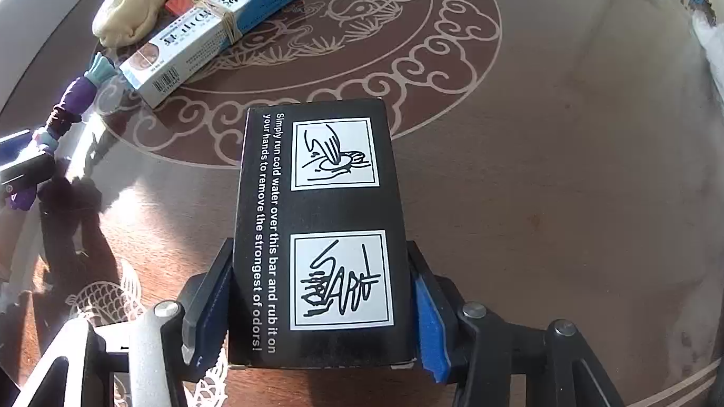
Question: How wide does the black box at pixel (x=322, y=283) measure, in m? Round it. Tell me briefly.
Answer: The physical width of the black box at pixel (x=322, y=283) comes out to 0.06 m.

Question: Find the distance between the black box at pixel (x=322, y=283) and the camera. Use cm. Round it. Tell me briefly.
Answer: In camera coordinates, the black box at pixel (x=322, y=283) has a depth of 9 cm.

